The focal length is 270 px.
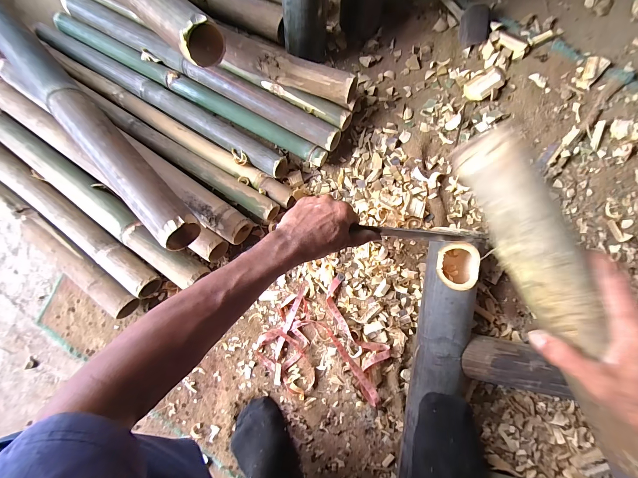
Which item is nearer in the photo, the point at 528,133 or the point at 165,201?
the point at 165,201

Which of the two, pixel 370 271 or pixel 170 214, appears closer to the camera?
pixel 170 214

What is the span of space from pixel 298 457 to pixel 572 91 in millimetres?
794

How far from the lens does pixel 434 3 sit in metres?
0.476

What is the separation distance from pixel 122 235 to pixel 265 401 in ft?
1.339

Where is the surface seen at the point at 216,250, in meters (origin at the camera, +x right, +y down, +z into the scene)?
(-0.189, 0.021, 0.495)

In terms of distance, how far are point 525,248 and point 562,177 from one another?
0.290m

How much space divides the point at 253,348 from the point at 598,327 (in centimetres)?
48.6

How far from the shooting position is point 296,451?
494 millimetres

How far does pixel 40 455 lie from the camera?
17.4 cm

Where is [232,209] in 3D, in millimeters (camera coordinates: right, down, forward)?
(-157, -54, 486)

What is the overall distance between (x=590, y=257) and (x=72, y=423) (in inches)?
18.23

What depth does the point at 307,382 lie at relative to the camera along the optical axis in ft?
1.641

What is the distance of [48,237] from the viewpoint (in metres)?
0.536

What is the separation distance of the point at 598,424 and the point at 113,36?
94.2cm

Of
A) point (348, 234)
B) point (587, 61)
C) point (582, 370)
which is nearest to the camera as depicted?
point (582, 370)

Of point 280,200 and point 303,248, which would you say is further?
point 280,200

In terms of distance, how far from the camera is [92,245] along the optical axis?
511 millimetres

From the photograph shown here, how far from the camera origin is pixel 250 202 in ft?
1.544

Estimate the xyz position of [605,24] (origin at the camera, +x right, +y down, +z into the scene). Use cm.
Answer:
(47.2, -35.4, 44.1)

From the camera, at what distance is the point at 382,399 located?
0.477m

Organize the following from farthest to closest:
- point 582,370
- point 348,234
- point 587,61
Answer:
point 587,61 → point 348,234 → point 582,370

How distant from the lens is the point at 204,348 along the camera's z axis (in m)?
0.299
